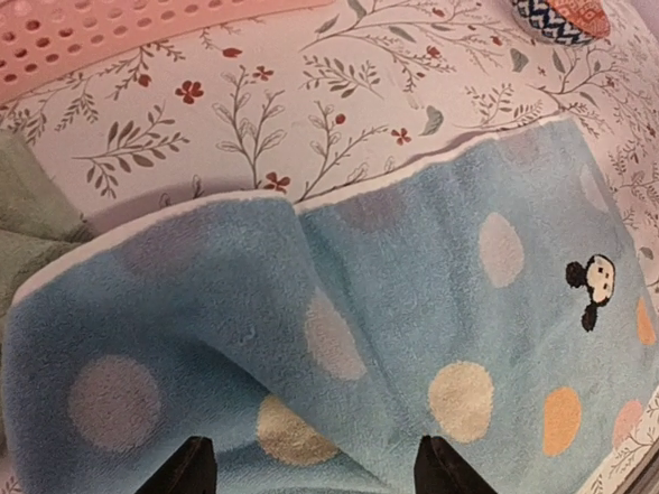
Is the pink perforated plastic basket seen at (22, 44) less than 10 cm away from the gripper tips or not? (yes/no)
=> No.
how much do i slide the jaws over and up or down so they're lined up on the sage green cloth seen at (18, 223)
=> 15.6 cm to the left and 3.8 cm up, roughly.
Robot self-check: advance 5.7 cm in gripper direction; still short of the sage green cloth seen at (18, 223)? (yes/no)
=> Yes.
